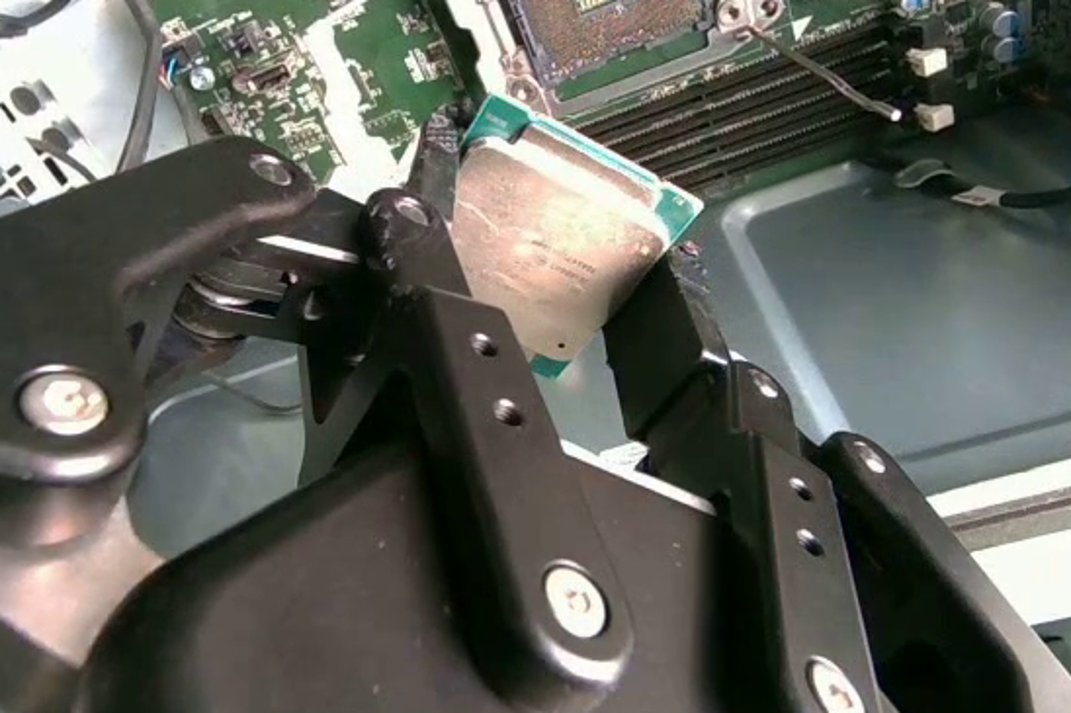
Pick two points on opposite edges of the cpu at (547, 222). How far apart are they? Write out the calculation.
True span ≈ 4.2 cm
Edges: (463, 147), (628, 294)
Apparent span = √((628 - 463)² + (294 - 147)²) = 221 px
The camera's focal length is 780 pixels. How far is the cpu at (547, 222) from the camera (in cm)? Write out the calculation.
Depth = focal length · true span / apparent span = 780 · 4.2 / 221 = 14.8 cm
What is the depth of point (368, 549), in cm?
6.6
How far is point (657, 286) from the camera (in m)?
0.14
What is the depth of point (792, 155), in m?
0.27
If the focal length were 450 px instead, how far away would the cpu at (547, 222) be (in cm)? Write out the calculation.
Depth = focal length · true span / apparent span = 450 · 4.2 / 221 = 8.6 cm
